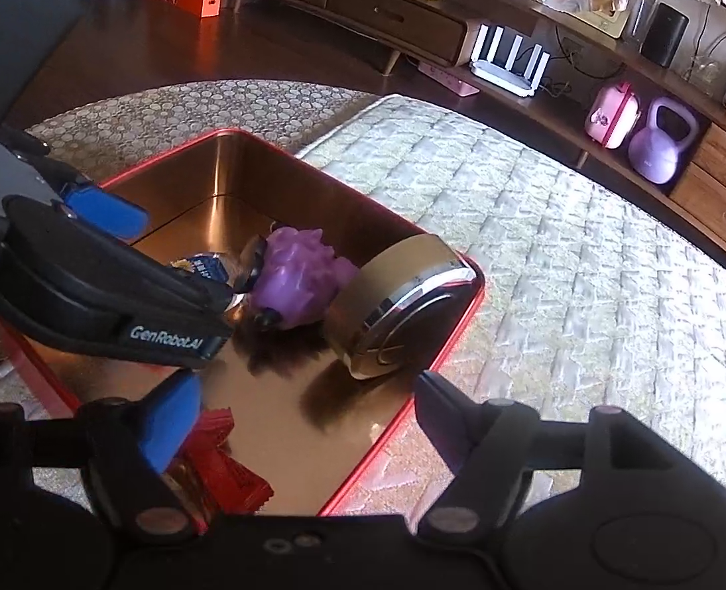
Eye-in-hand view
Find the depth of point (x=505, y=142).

468 mm.

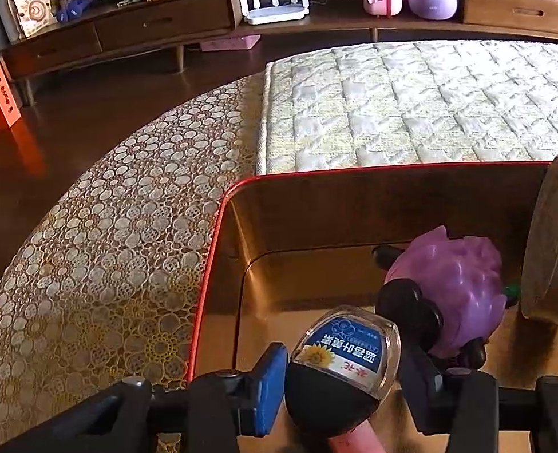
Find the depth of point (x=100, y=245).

284 mm.

